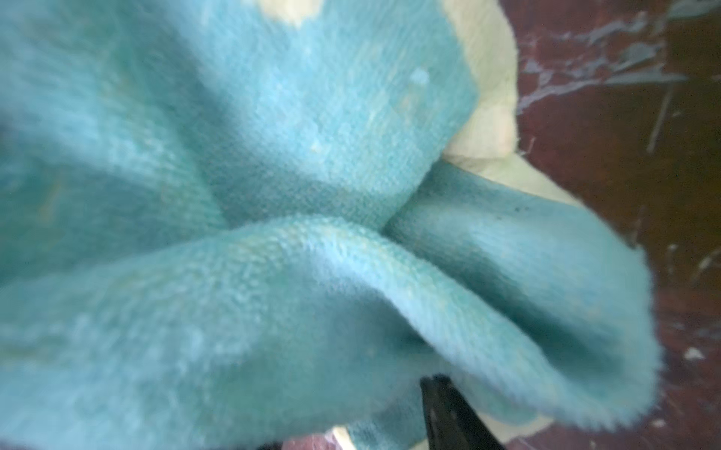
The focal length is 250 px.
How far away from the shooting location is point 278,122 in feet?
0.182

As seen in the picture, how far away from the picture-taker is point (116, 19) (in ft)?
0.153

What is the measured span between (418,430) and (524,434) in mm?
41

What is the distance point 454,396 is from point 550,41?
0.116 metres

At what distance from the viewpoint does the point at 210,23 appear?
0.164 ft

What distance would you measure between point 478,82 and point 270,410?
0.094 m

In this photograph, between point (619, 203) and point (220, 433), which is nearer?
point (220, 433)

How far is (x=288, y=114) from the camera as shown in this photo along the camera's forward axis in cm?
5.5

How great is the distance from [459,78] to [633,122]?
6.9cm

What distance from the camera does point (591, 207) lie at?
0.088 m

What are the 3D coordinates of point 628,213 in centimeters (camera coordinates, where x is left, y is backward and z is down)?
(-9.4, -8.6, -0.4)

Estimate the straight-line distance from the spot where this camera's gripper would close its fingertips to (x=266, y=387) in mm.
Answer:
47

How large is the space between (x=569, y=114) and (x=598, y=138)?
1.2cm

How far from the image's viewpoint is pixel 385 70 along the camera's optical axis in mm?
57

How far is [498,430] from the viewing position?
9.2 centimetres

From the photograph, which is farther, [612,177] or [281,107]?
[612,177]

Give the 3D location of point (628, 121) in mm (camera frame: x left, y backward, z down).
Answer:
(-93, -85, -33)

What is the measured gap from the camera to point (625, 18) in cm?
8.5

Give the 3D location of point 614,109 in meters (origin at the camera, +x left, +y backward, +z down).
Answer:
(-0.089, -0.086, -0.037)

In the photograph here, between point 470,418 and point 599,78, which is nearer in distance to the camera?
point 470,418

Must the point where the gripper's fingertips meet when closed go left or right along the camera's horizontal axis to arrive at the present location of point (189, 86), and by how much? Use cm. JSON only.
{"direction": "left", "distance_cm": 3.2}

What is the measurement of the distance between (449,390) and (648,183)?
9.2cm

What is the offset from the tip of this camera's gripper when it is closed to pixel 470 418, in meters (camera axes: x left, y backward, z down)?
(-0.032, 0.028, -0.003)

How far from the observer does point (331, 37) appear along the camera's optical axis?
0.053m
